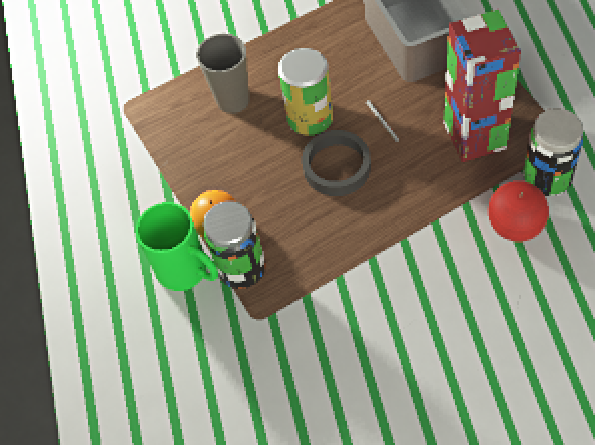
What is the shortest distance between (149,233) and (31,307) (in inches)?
45.04

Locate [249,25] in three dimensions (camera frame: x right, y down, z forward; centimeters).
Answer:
(-7.4, -30.5, 155.0)

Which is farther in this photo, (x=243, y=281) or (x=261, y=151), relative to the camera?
(x=261, y=151)

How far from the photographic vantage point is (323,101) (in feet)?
4.518

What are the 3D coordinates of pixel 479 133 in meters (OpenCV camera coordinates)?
(0.247, -0.121, 1.338)

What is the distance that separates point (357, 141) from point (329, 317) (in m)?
0.261

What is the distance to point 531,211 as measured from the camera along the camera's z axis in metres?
1.264

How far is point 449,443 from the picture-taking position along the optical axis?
119.6 centimetres

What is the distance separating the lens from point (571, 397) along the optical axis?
1208mm

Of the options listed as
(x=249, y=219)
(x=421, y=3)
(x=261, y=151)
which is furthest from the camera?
(x=421, y=3)

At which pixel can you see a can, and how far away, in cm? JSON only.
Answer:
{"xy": [305, 91], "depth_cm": 134.1}

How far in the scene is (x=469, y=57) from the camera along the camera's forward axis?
1.208 metres

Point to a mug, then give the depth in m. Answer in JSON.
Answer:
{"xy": [169, 233], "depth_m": 1.335}

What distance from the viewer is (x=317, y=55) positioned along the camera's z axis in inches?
53.25

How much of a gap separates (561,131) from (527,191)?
8.8 centimetres

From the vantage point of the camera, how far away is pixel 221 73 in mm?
1370

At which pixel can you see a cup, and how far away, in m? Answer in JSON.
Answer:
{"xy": [225, 83], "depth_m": 1.393}

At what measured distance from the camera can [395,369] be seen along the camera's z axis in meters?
1.249

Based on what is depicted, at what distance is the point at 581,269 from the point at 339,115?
0.412 m
